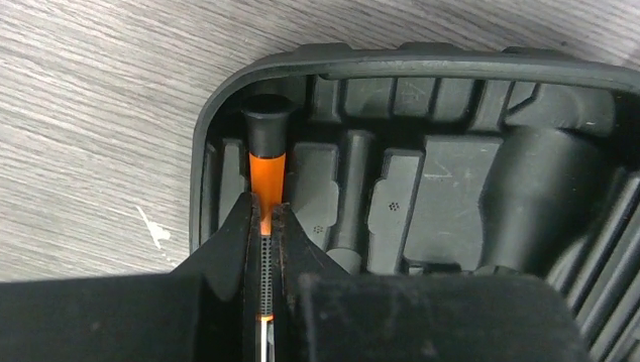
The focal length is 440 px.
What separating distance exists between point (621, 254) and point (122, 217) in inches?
7.44

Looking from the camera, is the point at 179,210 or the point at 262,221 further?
the point at 179,210

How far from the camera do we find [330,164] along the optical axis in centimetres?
14.6

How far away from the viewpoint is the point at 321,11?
14.0 cm

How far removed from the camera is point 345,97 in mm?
143

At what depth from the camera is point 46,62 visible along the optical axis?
0.145 m

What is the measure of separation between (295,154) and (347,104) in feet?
0.079

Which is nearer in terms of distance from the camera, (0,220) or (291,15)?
(291,15)

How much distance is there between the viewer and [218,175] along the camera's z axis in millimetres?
144

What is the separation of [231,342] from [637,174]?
0.449 ft

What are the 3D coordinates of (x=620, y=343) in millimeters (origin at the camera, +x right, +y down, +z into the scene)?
(108, 59, 171)

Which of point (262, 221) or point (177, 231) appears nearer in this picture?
point (262, 221)

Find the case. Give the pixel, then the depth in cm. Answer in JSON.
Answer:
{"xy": [454, 179], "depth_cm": 15.6}

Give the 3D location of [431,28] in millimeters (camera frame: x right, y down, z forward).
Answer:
(36, -50, 144)

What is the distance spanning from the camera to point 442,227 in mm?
166

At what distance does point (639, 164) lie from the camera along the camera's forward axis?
14.3cm

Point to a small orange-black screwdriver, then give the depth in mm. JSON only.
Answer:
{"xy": [267, 153], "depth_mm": 130}

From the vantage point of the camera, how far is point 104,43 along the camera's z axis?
0.469ft

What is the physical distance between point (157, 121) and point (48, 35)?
0.047 metres
